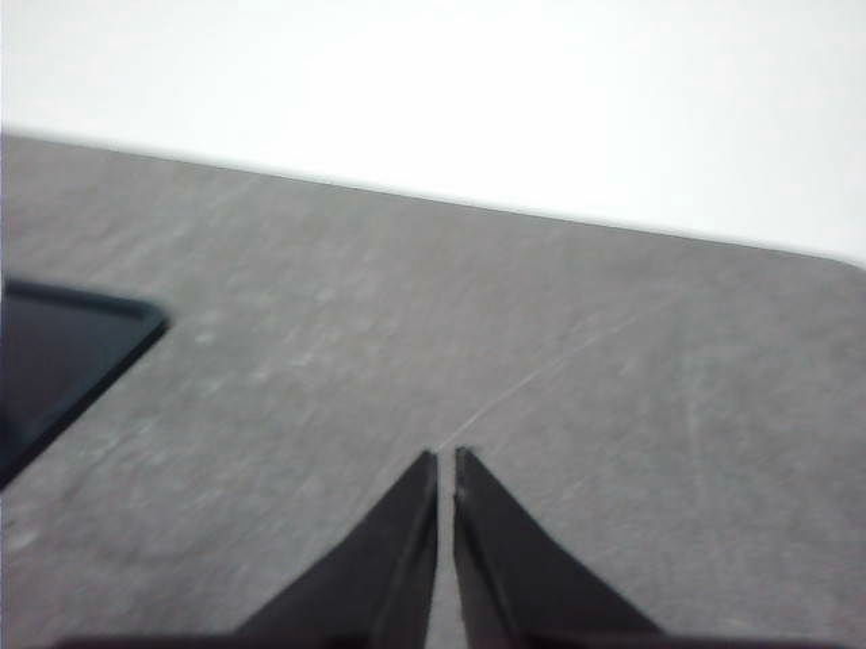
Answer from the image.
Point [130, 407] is 0.0 centimetres above the table.
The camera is 22.4 centimetres above the table.
